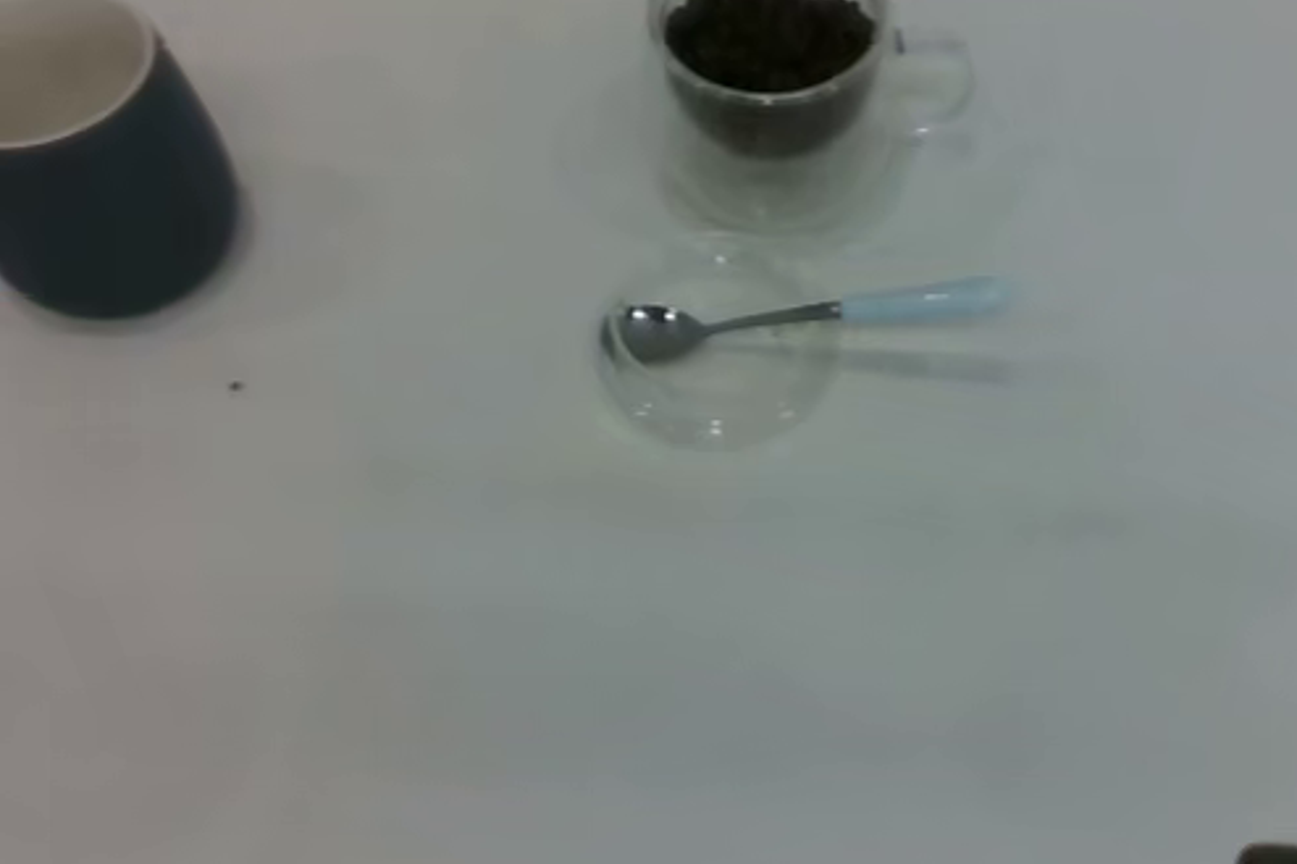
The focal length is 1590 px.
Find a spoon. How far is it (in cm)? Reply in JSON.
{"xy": [660, 334], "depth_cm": 58.5}
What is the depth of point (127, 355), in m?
0.579
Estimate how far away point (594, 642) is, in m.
0.523
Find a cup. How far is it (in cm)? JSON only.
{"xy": [111, 166], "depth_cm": 53.3}
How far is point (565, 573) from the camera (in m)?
0.536
